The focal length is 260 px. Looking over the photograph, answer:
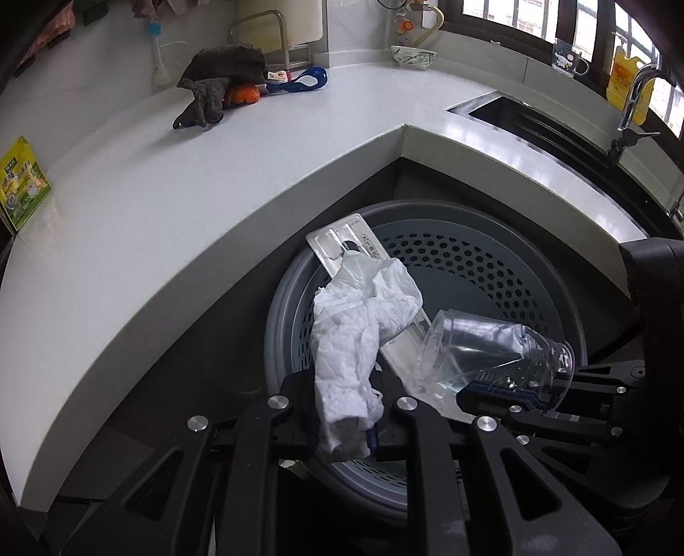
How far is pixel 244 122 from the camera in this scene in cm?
21.8

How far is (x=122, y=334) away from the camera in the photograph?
9.1 centimetres

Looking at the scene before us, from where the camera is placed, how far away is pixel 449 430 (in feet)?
0.217

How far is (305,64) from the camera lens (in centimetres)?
42.9

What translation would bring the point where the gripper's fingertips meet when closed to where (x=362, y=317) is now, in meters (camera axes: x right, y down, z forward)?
(0.009, -0.022, -0.018)

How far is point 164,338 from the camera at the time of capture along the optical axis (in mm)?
117

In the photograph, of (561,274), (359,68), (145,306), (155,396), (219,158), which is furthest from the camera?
(359,68)

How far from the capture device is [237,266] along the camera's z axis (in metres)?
0.141

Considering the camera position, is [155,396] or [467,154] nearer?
[155,396]

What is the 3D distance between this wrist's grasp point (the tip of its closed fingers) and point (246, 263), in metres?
0.076

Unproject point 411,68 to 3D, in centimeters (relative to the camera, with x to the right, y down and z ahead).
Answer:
(17.2, -54.4, 46.8)

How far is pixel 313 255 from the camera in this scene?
19.9 cm

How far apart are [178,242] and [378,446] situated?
0.431 ft

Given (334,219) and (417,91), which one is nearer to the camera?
(334,219)

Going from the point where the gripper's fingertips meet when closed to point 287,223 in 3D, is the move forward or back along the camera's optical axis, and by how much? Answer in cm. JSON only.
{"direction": "forward", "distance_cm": 3.0}

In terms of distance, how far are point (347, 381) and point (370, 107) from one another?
27.4cm

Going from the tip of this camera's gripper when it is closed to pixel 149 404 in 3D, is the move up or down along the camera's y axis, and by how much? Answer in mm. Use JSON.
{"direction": "down", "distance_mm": 41}

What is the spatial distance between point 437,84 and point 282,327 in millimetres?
495

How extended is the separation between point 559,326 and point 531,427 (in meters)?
0.178

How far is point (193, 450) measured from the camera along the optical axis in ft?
0.172

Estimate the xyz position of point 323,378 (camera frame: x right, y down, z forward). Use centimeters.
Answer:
(-0.6, 3.0, 8.1)

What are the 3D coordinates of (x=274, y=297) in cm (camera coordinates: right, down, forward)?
(-4.8, 0.7, 18.2)

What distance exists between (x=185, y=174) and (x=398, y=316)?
183mm

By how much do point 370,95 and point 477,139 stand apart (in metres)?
0.157

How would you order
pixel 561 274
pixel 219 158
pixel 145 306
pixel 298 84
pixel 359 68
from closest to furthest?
pixel 145 306, pixel 219 158, pixel 561 274, pixel 298 84, pixel 359 68

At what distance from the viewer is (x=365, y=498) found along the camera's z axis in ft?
0.360

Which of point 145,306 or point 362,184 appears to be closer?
point 145,306
